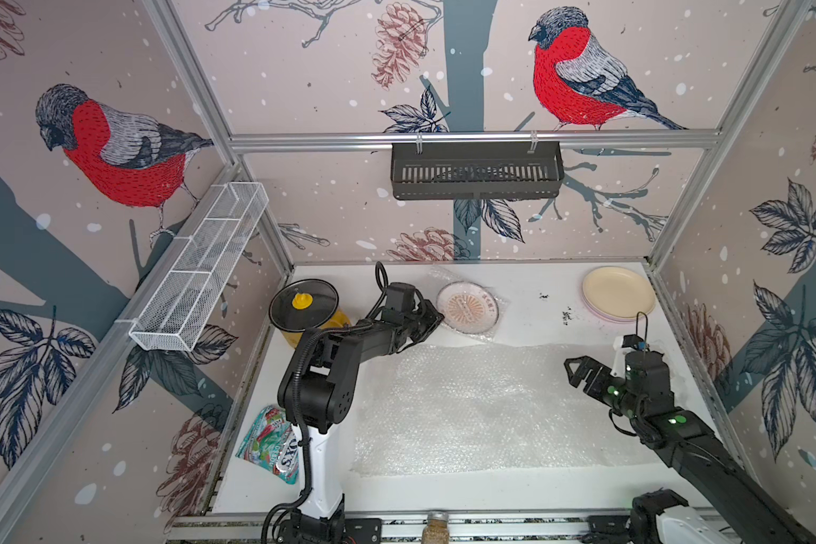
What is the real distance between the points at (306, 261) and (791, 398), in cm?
128.6
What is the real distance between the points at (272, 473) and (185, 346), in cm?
34.4
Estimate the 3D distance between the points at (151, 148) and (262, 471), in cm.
68.6
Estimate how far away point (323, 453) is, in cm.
58.3
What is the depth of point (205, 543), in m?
0.756
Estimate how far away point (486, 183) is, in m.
1.070
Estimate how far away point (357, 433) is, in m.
0.863
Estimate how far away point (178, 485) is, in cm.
78.6
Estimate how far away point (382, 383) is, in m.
0.949
